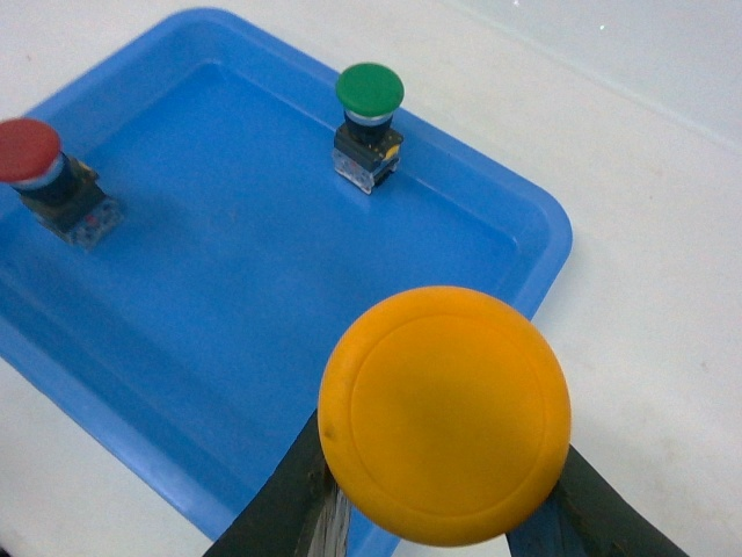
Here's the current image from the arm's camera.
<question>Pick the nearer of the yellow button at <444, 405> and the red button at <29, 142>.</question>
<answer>yellow button</answer>
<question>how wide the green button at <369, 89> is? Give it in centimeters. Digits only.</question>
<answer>3.7</answer>
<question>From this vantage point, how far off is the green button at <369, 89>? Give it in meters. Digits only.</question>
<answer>0.256</answer>
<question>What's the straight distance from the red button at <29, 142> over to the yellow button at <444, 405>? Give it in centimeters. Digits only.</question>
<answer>25.9</answer>
